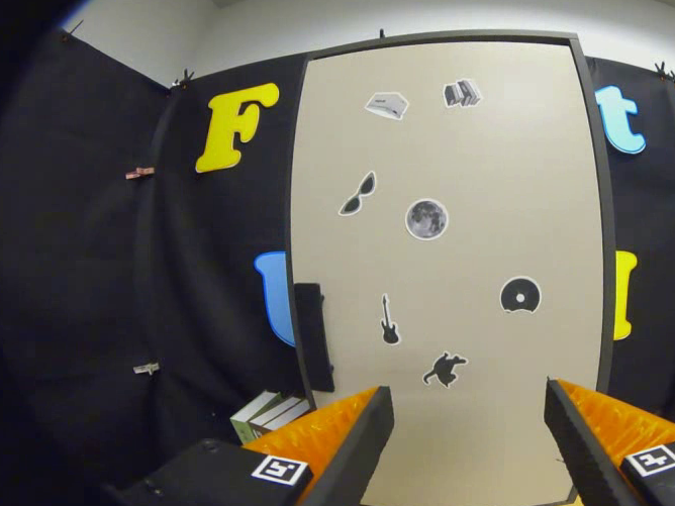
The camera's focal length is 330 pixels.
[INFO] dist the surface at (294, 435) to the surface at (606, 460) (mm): 102
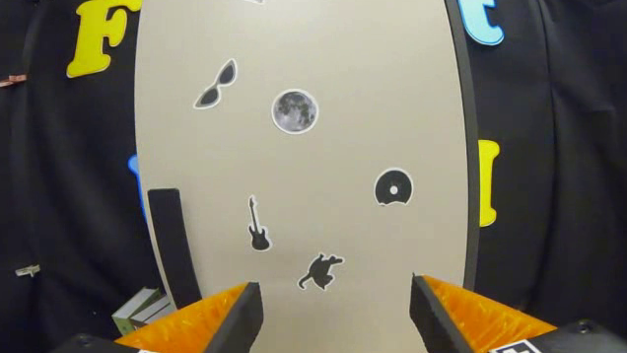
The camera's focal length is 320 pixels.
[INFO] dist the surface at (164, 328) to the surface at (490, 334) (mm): 116
